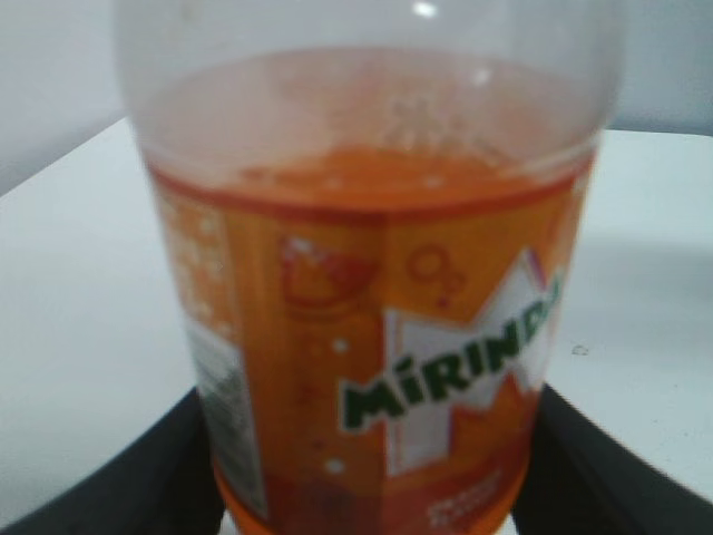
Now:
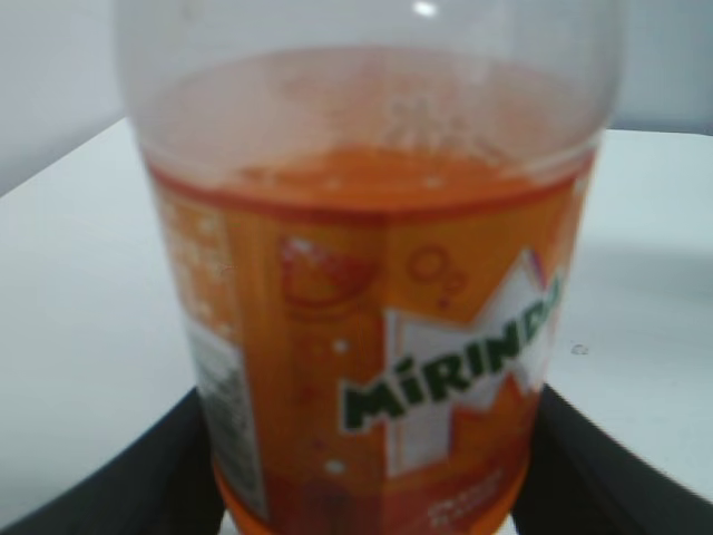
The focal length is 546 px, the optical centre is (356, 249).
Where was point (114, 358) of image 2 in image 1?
[115, 357]
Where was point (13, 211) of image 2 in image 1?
[14, 210]
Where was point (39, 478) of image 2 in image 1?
[41, 477]
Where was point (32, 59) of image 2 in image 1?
[32, 58]
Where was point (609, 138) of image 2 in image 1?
[609, 138]
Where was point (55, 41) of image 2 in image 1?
[55, 41]
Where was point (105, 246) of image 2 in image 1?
[105, 246]
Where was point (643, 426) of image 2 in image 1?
[643, 425]
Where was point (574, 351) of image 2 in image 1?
[574, 352]
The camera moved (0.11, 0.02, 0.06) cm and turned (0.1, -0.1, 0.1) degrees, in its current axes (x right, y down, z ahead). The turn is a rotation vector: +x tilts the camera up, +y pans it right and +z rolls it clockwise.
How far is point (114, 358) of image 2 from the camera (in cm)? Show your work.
Same point in image 1: (115, 357)
Lens distortion: small
Without the rotation = (115, 357) rotated by (-0.1, 0.1, -0.1) degrees = (116, 358)
Shift in x = 116 - 114 = 2 px, too small to triangulate
Estimated depth: about 26.3 cm
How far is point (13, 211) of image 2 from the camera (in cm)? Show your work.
Same point in image 1: (14, 210)
Lens distortion: small
Without the rotation = (14, 210) rotated by (-0.1, 0.1, -0.1) degrees = (15, 212)
Shift in x = 15 - 13 = 2 px, too small to triangulate
Estimated depth: about 37.3 cm
